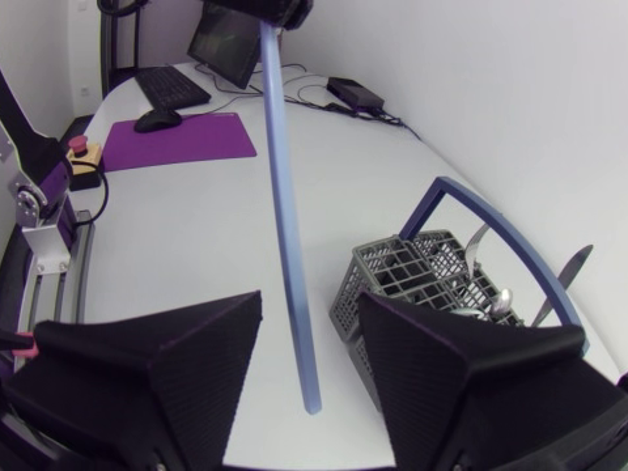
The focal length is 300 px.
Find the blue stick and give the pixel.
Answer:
[285, 223]

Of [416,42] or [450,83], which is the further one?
[416,42]

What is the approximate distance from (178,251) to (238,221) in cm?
11.1

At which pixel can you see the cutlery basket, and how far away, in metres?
(397,281), 0.270 metres

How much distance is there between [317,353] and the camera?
1.082ft

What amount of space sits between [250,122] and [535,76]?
2.466ft

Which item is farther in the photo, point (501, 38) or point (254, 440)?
point (501, 38)

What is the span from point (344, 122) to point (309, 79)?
485 mm

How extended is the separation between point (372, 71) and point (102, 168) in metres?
1.036

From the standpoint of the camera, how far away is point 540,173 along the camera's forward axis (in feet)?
1.813

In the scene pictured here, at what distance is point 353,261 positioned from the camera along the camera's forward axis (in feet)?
0.963

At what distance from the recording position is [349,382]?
310 mm

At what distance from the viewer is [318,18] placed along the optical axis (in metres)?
1.356

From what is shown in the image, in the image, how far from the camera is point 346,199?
563mm

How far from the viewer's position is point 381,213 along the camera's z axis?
554mm

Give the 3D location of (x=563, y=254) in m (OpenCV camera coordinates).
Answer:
(0.591, 0.054, 0.522)

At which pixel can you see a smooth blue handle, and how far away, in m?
(503, 236), 0.202 m

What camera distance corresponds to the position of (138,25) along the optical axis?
295.7 centimetres

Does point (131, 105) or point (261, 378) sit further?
point (131, 105)

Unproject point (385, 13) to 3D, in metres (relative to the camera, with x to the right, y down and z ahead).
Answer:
(0.281, -0.862, 0.901)
